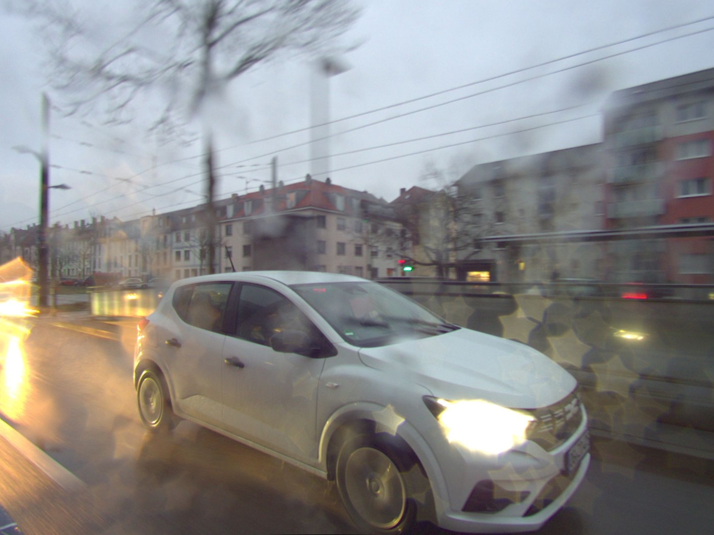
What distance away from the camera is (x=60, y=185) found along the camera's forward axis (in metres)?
17.0

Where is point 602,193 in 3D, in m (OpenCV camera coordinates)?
(19.08, -5.63, 36.27)

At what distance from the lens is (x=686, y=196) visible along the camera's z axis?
33.1m

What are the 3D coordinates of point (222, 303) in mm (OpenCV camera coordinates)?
(-1159, 299, 3743)

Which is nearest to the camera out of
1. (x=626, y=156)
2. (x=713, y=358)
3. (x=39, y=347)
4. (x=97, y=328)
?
(x=713, y=358)

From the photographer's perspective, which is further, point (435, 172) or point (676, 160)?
point (676, 160)

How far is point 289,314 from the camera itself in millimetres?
4553

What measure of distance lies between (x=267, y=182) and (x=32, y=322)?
1496 centimetres

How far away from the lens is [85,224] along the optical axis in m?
42.2

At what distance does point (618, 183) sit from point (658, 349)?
37114 millimetres

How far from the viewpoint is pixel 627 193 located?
36.3 m

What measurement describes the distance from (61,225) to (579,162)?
42035mm

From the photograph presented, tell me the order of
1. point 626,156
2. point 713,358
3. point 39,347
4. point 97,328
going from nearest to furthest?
point 713,358
point 39,347
point 97,328
point 626,156

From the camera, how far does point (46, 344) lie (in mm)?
9021

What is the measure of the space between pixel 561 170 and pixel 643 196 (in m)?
8.54

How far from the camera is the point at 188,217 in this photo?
72634mm

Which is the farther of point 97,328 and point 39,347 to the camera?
point 97,328

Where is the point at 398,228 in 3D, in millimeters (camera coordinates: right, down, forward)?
(2960, -2792, 32578)

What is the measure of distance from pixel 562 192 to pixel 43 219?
4153 cm

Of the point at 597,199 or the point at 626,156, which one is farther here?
the point at 597,199

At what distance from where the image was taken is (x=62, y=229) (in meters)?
15.1

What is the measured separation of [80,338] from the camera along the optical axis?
32.7 ft

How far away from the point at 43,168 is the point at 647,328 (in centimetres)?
1971
